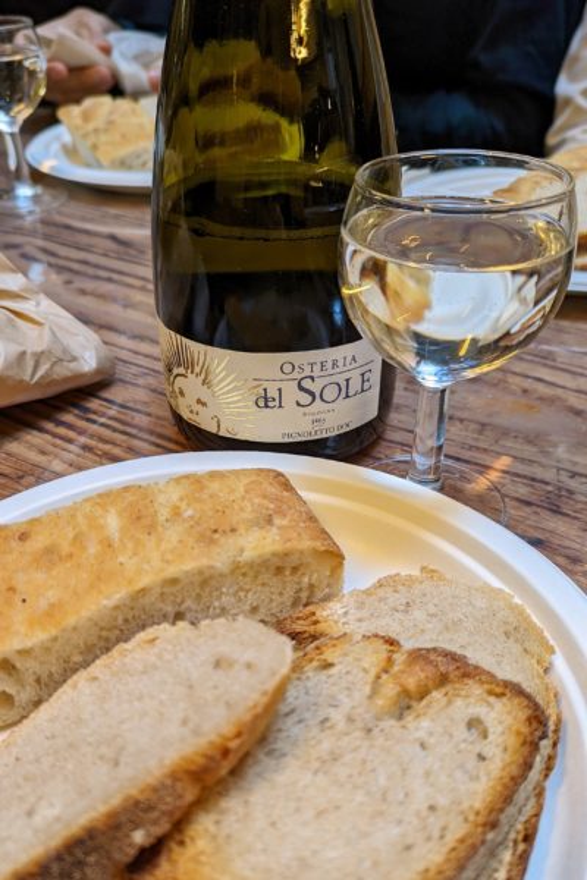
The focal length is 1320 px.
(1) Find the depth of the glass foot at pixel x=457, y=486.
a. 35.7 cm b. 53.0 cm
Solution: b. 53.0 cm
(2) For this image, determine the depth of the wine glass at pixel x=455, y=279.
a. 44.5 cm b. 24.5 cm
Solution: a. 44.5 cm
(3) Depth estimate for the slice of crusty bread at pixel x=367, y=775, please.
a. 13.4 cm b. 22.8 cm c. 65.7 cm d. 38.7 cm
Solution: d. 38.7 cm
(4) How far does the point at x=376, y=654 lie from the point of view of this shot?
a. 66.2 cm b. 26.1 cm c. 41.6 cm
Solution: c. 41.6 cm
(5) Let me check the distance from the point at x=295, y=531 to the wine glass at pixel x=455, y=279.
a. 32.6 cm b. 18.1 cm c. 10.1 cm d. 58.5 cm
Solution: c. 10.1 cm
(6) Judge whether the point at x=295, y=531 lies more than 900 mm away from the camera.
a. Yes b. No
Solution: b. No
